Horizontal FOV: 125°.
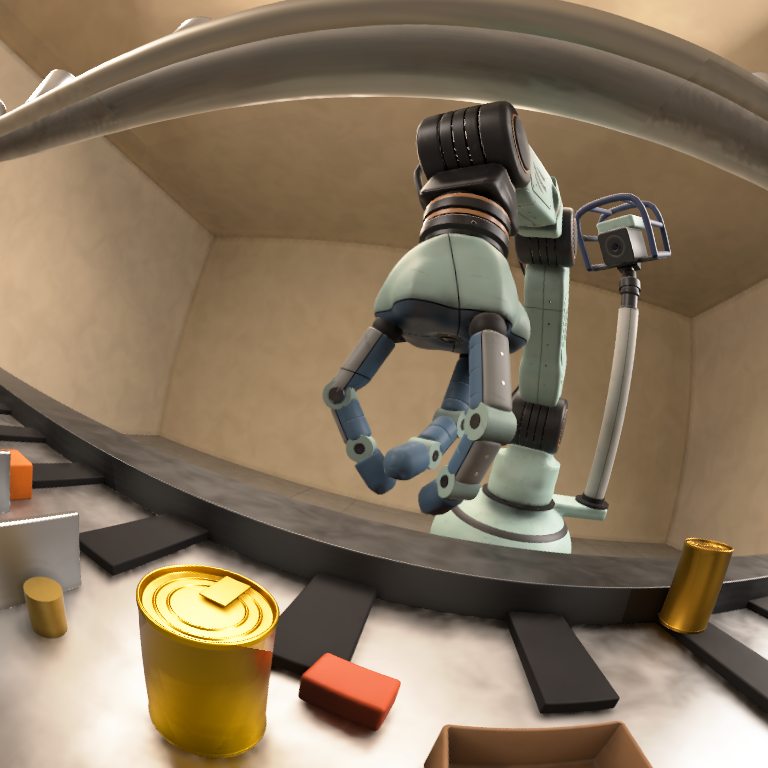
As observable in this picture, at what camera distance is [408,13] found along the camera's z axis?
17.8cm

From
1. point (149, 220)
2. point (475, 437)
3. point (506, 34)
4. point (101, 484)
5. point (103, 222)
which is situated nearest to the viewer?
point (475, 437)

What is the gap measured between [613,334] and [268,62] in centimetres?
510.1

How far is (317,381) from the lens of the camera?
457.9 centimetres

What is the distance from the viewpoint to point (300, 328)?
4.721m

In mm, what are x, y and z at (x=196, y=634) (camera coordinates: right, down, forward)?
(-68, 91, 92)

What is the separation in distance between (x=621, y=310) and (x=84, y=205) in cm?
482.3

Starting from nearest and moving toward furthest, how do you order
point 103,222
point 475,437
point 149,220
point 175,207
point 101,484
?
point 475,437
point 101,484
point 103,222
point 149,220
point 175,207

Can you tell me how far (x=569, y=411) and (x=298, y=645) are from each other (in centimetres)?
461.2

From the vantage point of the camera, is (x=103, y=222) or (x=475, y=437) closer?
(x=475, y=437)

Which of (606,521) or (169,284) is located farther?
(169,284)

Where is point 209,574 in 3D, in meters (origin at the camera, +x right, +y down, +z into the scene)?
(-0.085, 0.093, 0.139)

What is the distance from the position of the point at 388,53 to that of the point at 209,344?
5374 mm

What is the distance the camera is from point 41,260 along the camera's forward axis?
90.12 inches

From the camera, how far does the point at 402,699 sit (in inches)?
6.05

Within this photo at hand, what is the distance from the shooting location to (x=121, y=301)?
3.645 m

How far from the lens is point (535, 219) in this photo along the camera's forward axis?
14.54 inches

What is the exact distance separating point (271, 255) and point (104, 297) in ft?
8.437

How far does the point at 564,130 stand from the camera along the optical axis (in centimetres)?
198.3

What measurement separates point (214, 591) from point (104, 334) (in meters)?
4.900

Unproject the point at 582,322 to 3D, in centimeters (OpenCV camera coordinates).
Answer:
(270.3, -83.8, 421.4)

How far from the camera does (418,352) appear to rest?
4.455 metres

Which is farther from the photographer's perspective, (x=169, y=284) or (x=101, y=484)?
(x=169, y=284)
